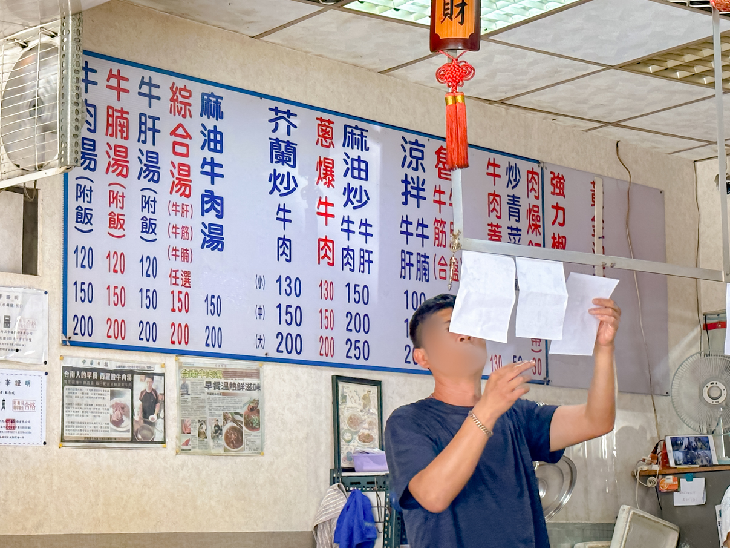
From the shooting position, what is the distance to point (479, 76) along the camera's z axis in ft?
19.2

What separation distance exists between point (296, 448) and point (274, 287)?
0.76 meters

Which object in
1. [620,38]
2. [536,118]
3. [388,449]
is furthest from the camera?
[536,118]

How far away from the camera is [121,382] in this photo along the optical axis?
14.9ft

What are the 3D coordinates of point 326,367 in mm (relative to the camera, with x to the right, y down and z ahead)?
(-187, 449, 5258)

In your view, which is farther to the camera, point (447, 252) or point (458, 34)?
point (447, 252)

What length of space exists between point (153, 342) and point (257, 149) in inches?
42.5

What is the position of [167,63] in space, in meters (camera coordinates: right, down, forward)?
(-0.88, -0.94, 4.87)

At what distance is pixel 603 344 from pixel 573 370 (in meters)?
3.33

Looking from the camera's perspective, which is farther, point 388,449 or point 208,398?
point 208,398

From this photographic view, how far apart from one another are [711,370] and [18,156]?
155 inches

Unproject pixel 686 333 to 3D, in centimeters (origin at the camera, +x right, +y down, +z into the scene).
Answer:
(211, 39, 723)

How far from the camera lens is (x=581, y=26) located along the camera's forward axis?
17.1 ft

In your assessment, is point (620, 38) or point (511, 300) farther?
point (620, 38)

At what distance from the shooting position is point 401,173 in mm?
5751

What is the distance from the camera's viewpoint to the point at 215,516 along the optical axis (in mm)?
4759

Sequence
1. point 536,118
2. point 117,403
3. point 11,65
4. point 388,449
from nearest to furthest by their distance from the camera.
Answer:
point 388,449, point 11,65, point 117,403, point 536,118

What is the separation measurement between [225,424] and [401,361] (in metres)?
1.12

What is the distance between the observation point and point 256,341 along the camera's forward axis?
4987 mm

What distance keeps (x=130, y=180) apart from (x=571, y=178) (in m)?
3.01

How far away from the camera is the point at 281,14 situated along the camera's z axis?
4967mm

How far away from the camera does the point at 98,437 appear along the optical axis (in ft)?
14.5

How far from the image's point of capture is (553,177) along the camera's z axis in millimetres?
6552
